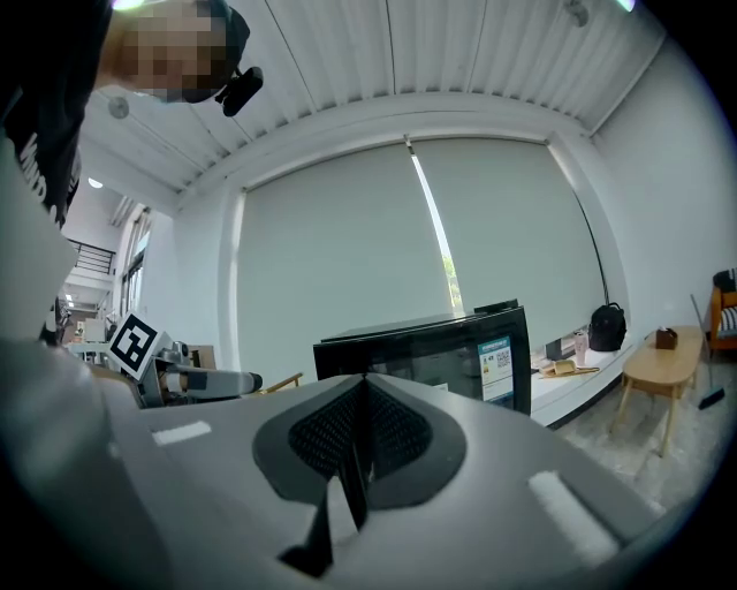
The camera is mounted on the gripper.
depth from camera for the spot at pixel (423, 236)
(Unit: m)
Approximately 1.153 metres
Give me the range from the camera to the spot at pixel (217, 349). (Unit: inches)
Approximately 43.8 inches
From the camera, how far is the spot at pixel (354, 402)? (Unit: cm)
Approximately 9.1 centimetres
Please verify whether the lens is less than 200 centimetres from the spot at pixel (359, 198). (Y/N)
Y
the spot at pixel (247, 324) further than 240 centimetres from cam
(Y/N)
N
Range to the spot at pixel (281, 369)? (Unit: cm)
Approximately 118.4 centimetres
